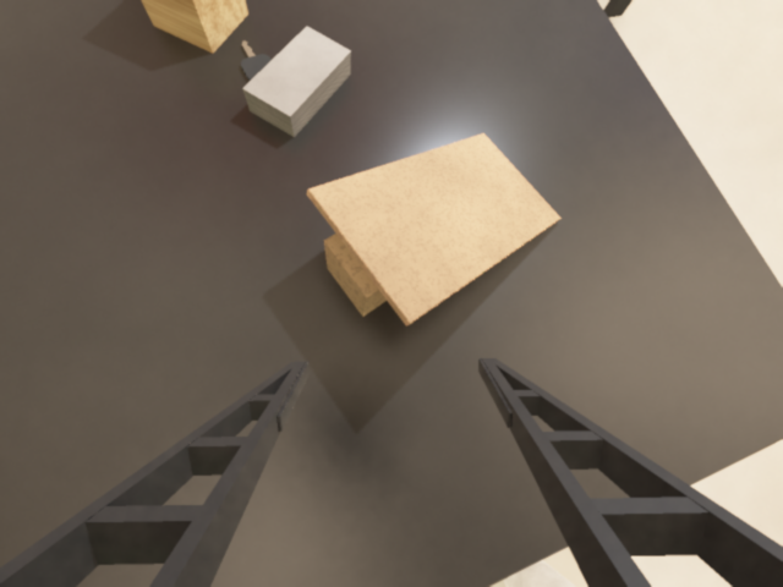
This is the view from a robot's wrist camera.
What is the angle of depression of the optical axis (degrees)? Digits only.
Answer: 71
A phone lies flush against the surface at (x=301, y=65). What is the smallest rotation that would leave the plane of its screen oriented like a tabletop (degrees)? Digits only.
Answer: 0
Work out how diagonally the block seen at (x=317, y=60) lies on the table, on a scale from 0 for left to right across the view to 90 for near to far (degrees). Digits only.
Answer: 60
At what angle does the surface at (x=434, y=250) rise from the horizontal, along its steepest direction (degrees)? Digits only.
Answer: 17
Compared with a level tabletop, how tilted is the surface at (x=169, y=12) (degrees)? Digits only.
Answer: 90
